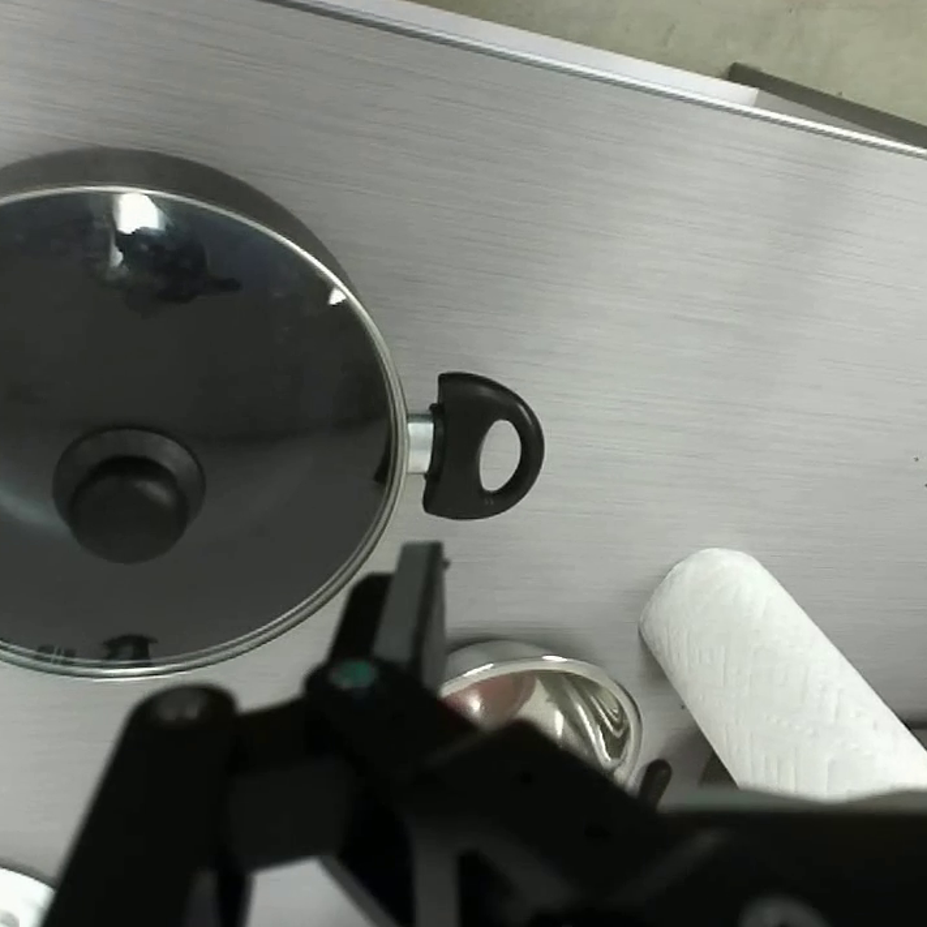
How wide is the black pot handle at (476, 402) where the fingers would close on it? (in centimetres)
Around 5.5 cm across.

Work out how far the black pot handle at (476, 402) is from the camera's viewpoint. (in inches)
That's 18.4 in.

